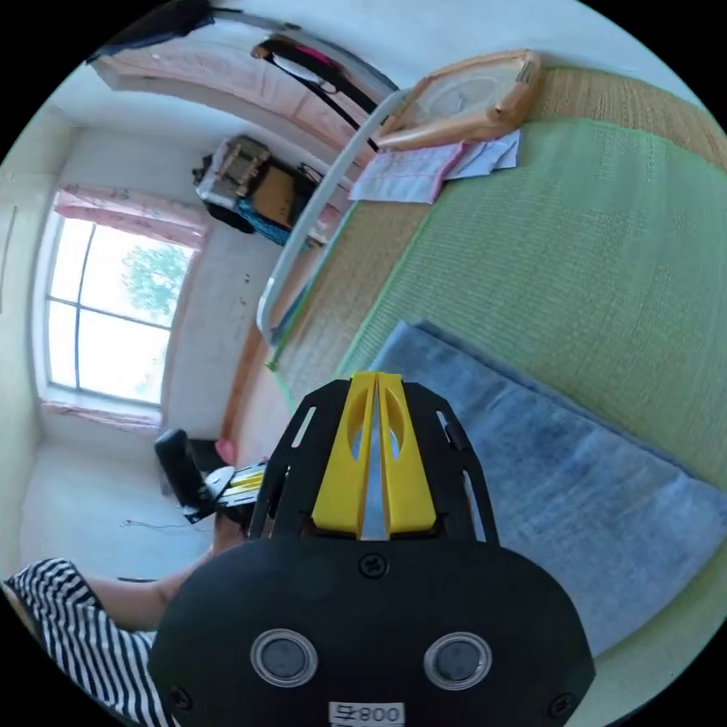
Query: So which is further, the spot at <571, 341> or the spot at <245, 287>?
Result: the spot at <245, 287>
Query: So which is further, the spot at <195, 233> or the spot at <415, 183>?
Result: the spot at <195, 233>
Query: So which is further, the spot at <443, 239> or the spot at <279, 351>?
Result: the spot at <279, 351>
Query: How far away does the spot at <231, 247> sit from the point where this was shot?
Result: 294.9 centimetres
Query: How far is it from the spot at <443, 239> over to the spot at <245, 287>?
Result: 356.6 centimetres
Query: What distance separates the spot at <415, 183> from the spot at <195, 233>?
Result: 346.7 centimetres
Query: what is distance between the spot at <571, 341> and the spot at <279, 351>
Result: 86.1 centimetres
